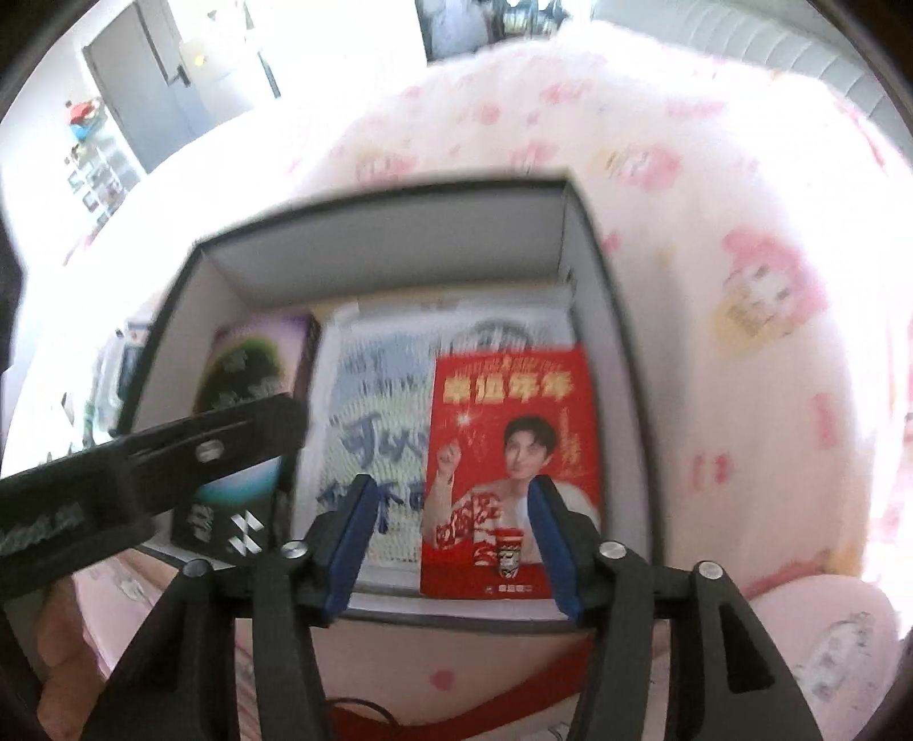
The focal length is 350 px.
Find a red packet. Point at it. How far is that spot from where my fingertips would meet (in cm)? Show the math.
Where the fingertips would meet: pixel (454, 488), depth ≈ 12.9 cm
Red packet: pixel (512, 418), depth ≈ 18.3 cm
Forward = object depth - fingertip depth = 18.3 - 12.9 = 5.4 cm
Right of the fingertips ≈ 3.1 cm
Down from the fingertips ≈ -2.2 cm
Total distance = √(forward² + right² + down²) = √(5.4² + 3.1² + (-2.2)²) = 6.6 cm
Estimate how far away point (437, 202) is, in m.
0.206
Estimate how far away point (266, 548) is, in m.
0.171
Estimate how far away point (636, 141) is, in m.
0.245
